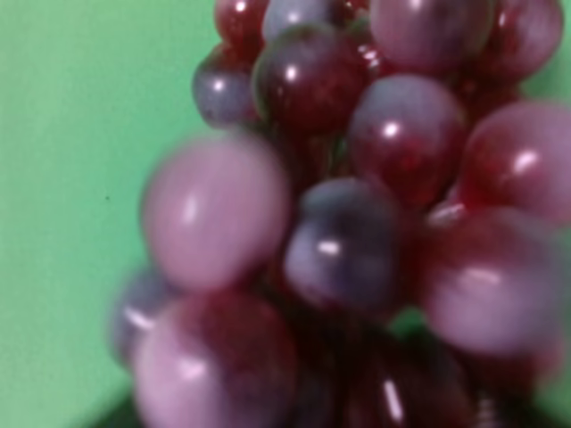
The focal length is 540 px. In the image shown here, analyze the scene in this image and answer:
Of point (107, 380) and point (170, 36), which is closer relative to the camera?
point (170, 36)

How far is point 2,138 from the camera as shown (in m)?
0.181

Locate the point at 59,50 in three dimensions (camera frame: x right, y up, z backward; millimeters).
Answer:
(-72, 53, -174)

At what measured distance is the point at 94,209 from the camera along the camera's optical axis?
0.184 m

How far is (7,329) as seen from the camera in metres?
0.194

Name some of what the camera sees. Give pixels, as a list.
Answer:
- grapes [338, 233]

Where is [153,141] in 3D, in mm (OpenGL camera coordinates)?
(-44, 24, -178)

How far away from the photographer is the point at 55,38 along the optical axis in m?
0.174

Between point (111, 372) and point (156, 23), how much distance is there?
4.73 inches

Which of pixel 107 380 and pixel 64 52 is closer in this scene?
pixel 64 52

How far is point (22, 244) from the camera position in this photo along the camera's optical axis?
0.617 feet

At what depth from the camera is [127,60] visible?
0.174 metres

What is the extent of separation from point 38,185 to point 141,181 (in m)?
0.034

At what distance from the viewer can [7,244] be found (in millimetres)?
188

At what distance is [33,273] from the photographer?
190mm

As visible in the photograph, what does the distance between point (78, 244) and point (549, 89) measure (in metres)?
0.160
